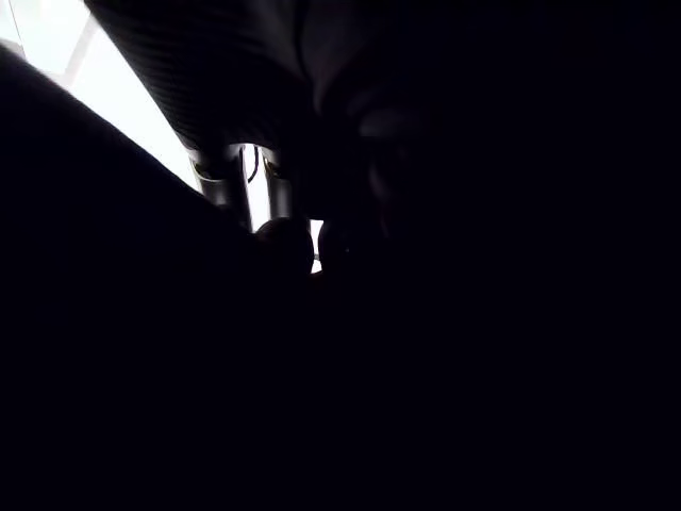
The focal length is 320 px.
the spot at pixel (178,86) camera depth:
0.07 metres
the fabric located at (479,352) camera depth:
0.08 metres
the spot at pixel (29,84) camera depth:
0.06 metres
the spot at pixel (177,103) camera depth:
0.07 metres
the spot at pixel (35,93) camera depth:
0.06 metres
the spot at pixel (250,23) camera depth:
0.06 metres
the spot at pixel (183,133) depth (from camera):
0.08 metres
